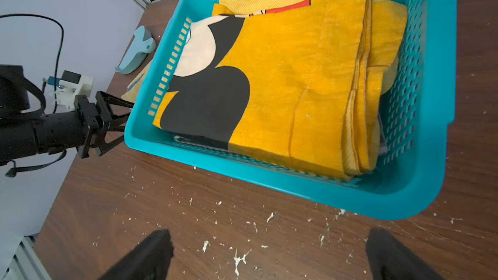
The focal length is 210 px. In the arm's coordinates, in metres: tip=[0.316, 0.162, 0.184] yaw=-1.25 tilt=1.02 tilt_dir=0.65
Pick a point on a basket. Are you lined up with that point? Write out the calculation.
Basket: at (308, 190)
Where the gripper would land, going straight down: (330, 241)
Offset right in the picture ≈ 0.008 m, ignoring height (the point only appears left of the landing spot because of the viewpoint)
Offset up in the picture ≈ 0.032 m
Picture right, in the arm's axes = (cos(yaw), sin(yaw)) = (cos(-1.25), sin(-1.25)) = (0.315, -0.949)
Picture up, in the arm's axes = (-sin(yaw), cos(yaw)) = (0.949, 0.315)
Move = offset right · picture right + offset up · picture up = 0.008 · (0.315, -0.949) + 0.032 · (0.949, 0.315) = (0.033, 0.002) m
New position = tip + move = (0.316, 0.162) + (0.033, 0.002) = (0.349, 0.164) m
Distance to move = √(0.033² + 0.002²) = 0.033 m
Lined up (within 0.02 m)? 0.033 ≥ 0.02, so no
